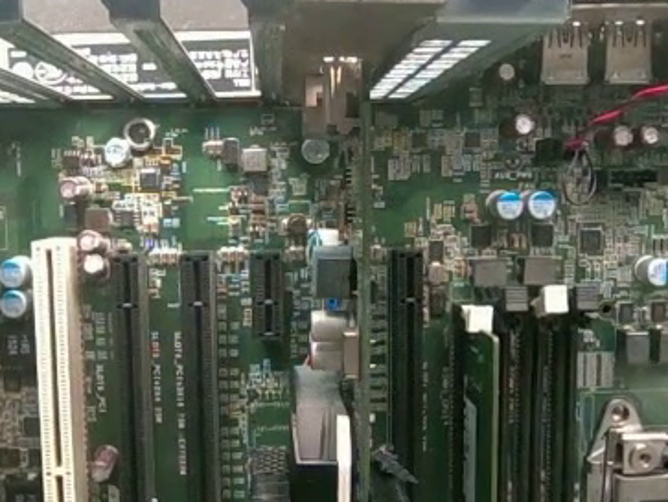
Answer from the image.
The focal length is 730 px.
Using depth, how far is the surface at (218, 263) from the motherboard at (626, 219)?
(A) 6.8 in
(B) 2.5 in
(C) 4.9 in
(D) 3.5 in

C

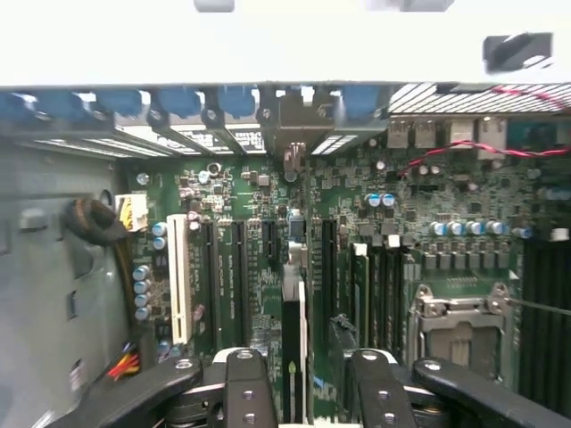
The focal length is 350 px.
Using depth, how far is the gpu at (293, 333) from the surface at (347, 194)?
(A) 4.3 in
(B) 7.0 in
(C) 1.6 in
(D) 2.6 in

A

